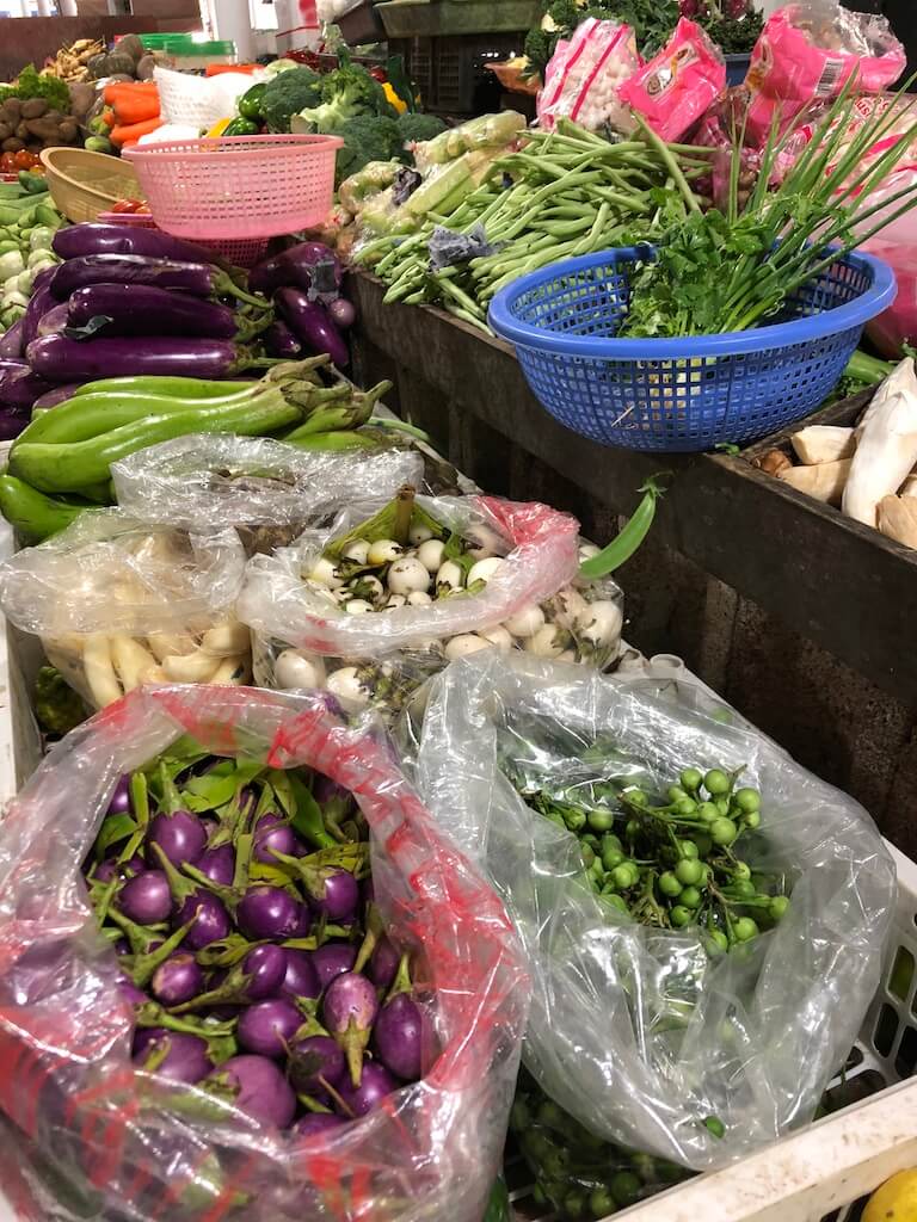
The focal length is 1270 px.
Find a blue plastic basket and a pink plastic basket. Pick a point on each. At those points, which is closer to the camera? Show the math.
Blue plastic basket: at (683, 366), depth ~ 95.9 cm
Pink plastic basket: at (238, 185), depth ~ 162.6 cm
Comparison: 95.9 < 162.6
Closer to the camera: blue plastic basket
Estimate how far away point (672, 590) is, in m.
1.201
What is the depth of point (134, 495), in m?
1.130
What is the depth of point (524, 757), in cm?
92.3
